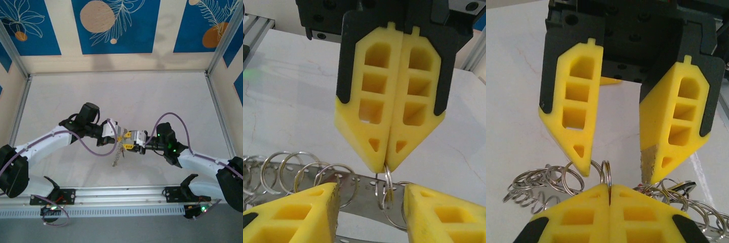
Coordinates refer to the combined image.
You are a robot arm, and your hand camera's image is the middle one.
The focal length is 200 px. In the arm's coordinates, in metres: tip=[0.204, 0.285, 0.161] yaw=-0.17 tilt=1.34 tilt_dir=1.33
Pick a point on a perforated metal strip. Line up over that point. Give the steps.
Perforated metal strip: pixel (360, 194)
Going straight down, the gripper lands at: (365, 204)
Error right in the picture: about -0.003 m
Error up in the picture: about 0.005 m
Picture right, in the arm's axes = (cos(yaw), sin(yaw)) = (cos(-0.17), sin(-0.17)) = (0.986, -0.169)
Picture up, in the arm's axes = (-sin(yaw), cos(yaw)) = (0.169, 0.986)
Move = error right * picture right + error up * picture up = -0.003 * (0.986, -0.169) + 0.005 * (0.169, 0.986) = (-0.002, 0.005) m
Target = tip + move = (0.204, 0.285) + (-0.002, 0.005) = (0.202, 0.290) m
Distance to move = sqrt((-0.002)^2 + 0.005^2) = 0.005 m
Lined up before the move (within 0.02 m)? 0.005 < 0.02, so yes
